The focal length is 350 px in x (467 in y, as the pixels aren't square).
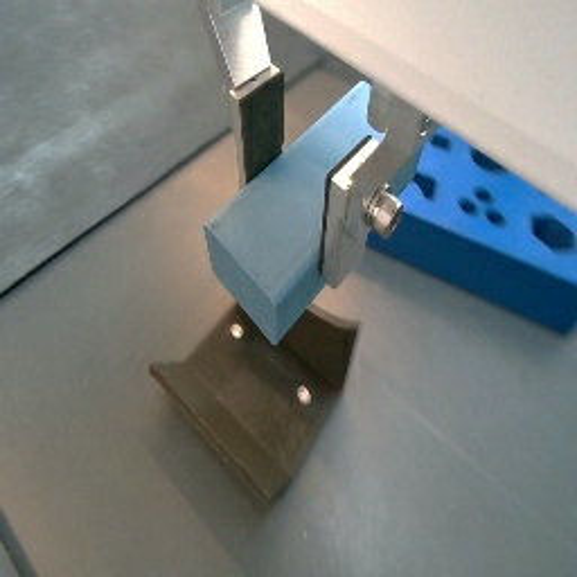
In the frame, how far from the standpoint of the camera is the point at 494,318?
353mm

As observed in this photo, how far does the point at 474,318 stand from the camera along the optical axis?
35.2cm

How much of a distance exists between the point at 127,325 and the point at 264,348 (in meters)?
0.133

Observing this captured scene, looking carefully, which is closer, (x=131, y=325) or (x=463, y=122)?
(x=463, y=122)

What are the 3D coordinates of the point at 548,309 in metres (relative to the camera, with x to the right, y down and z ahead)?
(0.259, 0.016, 0.337)

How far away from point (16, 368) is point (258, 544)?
23.8 centimetres

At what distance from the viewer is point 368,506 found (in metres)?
0.260

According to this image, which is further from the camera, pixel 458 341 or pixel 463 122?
pixel 458 341

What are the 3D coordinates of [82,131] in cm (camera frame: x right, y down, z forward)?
(-22.3, -13.1, 38.9)

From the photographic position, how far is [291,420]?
0.933ft

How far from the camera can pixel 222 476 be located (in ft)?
0.877

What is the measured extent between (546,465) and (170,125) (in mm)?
476

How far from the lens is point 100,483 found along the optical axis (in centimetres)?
26.1

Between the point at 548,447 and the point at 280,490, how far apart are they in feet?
0.742

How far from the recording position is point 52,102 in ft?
1.230

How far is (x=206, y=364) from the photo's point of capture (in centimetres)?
30.7

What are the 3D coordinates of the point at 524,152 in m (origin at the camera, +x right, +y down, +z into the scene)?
(0.042, -0.018, 0.060)

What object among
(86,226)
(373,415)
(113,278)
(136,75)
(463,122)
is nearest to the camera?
(463,122)

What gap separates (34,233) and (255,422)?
27.4cm

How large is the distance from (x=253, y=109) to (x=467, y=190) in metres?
0.316

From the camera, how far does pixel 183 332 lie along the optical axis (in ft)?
1.085

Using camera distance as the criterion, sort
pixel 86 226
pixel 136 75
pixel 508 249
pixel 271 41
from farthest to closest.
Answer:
1. pixel 271 41
2. pixel 136 75
3. pixel 86 226
4. pixel 508 249

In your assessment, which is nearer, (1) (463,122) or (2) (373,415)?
(1) (463,122)
